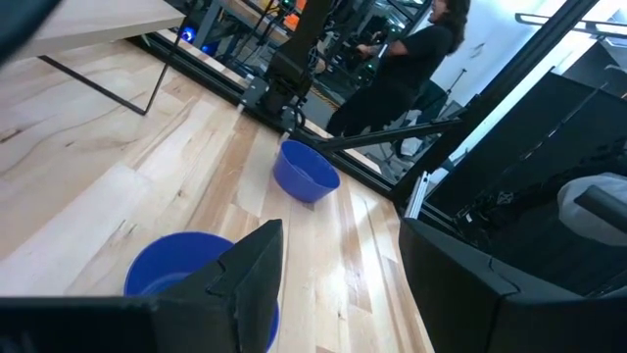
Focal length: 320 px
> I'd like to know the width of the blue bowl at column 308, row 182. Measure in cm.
10.3 centimetres
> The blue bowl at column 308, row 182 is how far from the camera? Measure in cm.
50.8 centimetres
